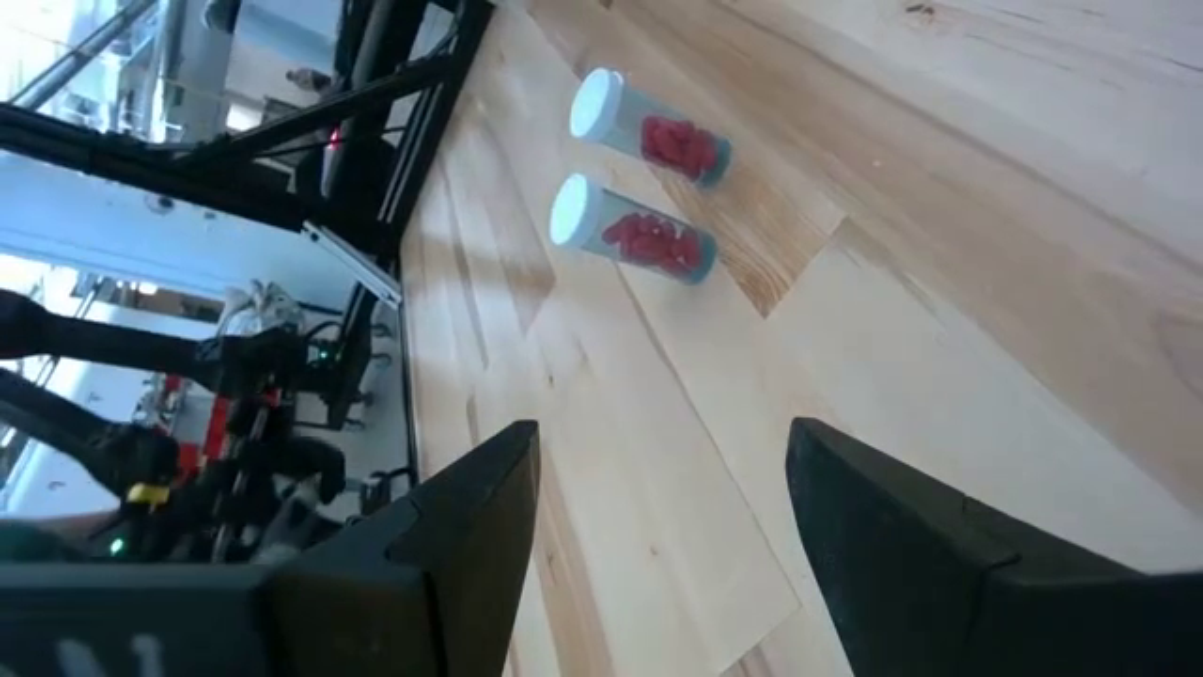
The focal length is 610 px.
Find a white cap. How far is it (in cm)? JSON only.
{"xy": [598, 94], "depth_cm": 21.2}
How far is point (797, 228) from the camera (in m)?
0.20
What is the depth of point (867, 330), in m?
0.17
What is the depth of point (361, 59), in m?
1.00
